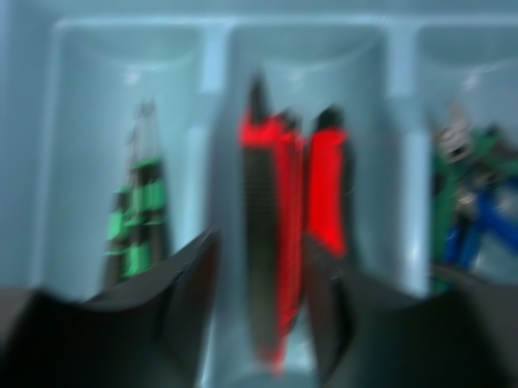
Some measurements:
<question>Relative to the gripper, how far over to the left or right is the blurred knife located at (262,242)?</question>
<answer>Right 3 mm.</answer>
